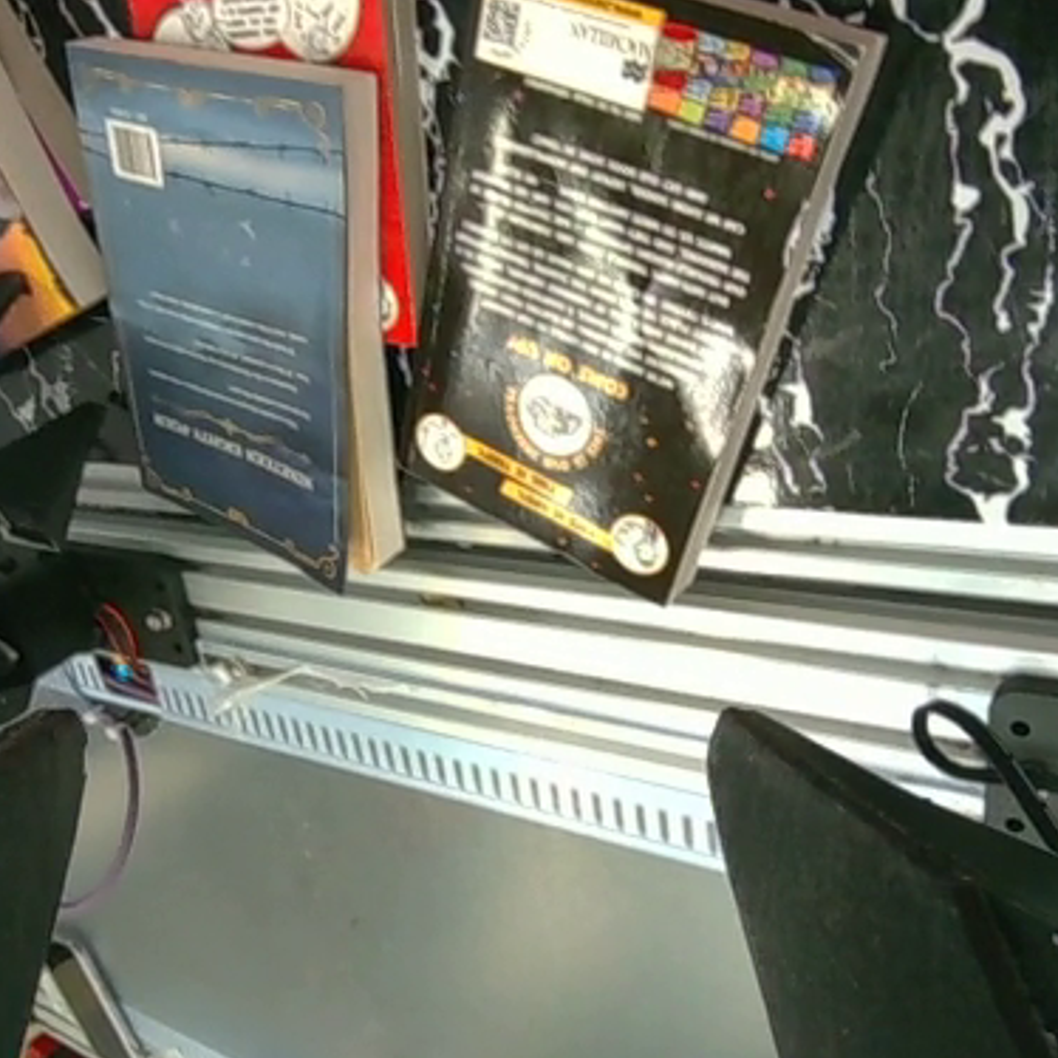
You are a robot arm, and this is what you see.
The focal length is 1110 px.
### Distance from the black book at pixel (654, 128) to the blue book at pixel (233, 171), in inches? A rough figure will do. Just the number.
6

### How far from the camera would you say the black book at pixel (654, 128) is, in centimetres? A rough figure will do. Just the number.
34

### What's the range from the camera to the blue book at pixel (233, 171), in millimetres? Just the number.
421

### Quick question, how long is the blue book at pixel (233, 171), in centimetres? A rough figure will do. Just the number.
21

